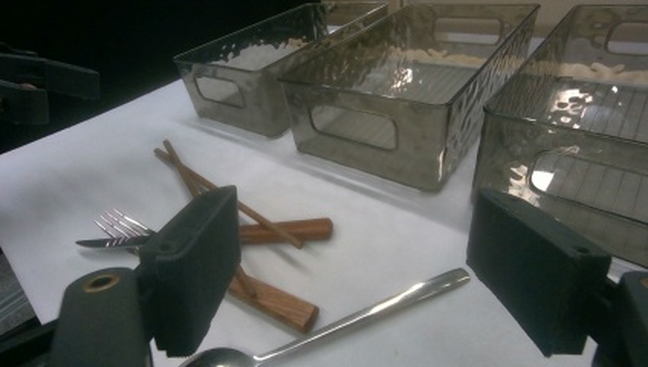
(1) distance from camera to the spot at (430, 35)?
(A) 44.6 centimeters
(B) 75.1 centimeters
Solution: (A) 44.6 centimeters
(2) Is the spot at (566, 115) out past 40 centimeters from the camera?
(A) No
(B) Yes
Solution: (A) No
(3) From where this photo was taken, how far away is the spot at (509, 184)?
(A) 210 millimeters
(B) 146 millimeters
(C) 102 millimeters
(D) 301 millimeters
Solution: (A) 210 millimeters
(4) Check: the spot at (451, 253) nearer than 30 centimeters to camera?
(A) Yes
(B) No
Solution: (A) Yes
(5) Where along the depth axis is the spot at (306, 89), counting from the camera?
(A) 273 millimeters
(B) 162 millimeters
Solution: (A) 273 millimeters
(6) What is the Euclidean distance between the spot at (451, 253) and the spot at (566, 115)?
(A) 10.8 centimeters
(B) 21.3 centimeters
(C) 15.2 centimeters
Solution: (B) 21.3 centimeters
